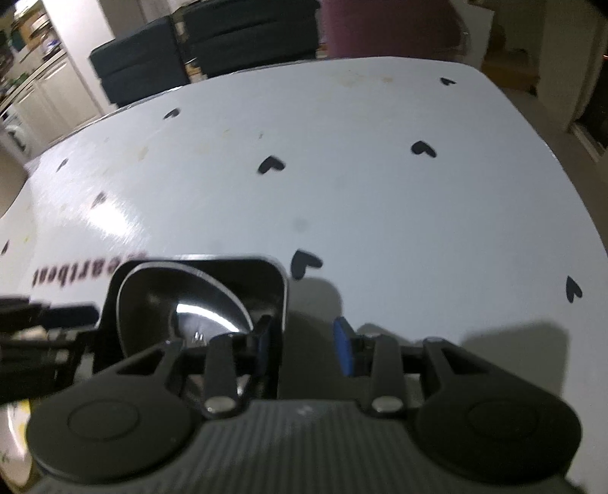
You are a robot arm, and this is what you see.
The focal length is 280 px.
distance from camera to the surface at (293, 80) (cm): 35.1
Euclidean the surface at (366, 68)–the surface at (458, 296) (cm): 35.7
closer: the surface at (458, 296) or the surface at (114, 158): surface at (458, 296)
